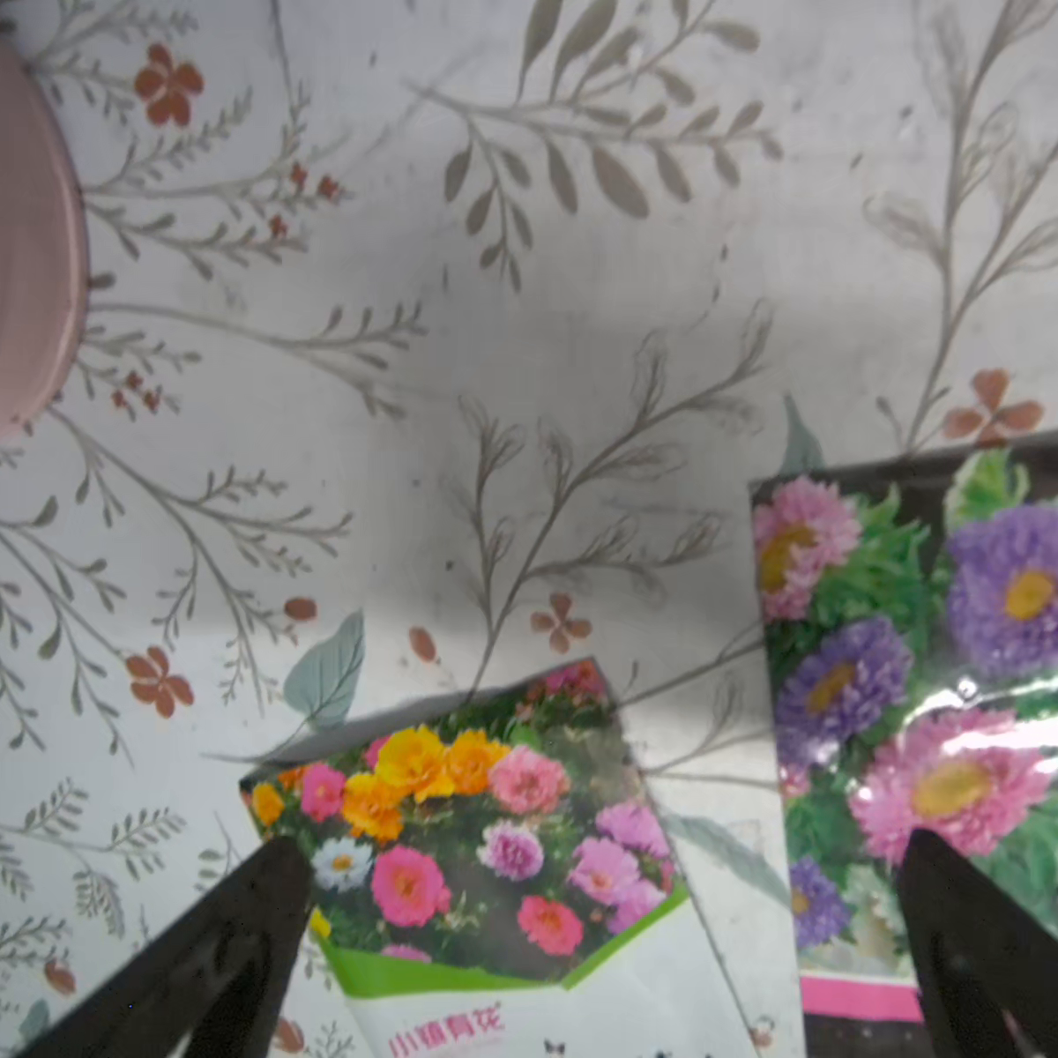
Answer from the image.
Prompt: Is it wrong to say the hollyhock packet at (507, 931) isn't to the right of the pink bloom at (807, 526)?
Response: no

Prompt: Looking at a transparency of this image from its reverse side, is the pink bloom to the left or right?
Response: left

